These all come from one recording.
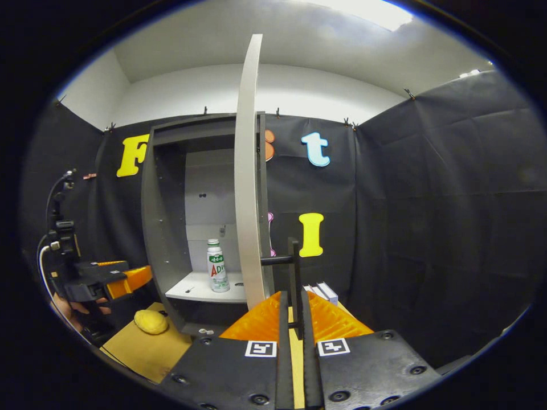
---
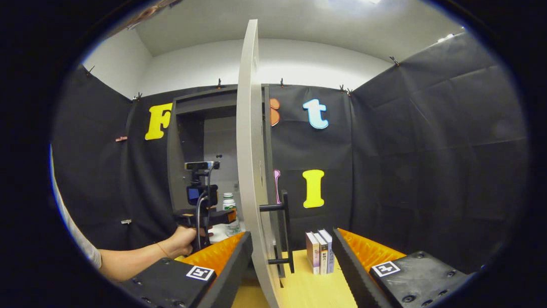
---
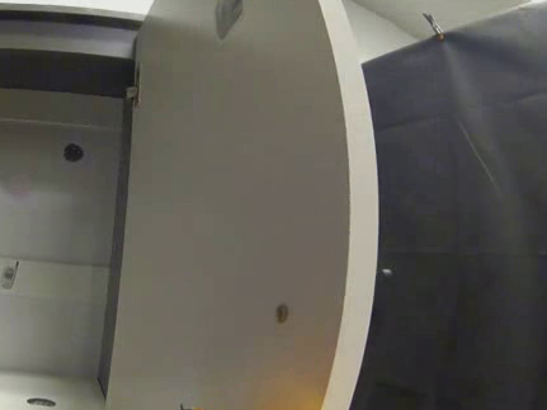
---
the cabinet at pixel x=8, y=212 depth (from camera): 603 mm
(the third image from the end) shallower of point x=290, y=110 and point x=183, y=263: point x=183, y=263
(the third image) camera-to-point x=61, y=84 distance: 617 mm
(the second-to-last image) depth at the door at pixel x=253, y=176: 152 mm
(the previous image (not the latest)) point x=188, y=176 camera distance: 612 mm
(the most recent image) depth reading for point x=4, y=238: 592 mm
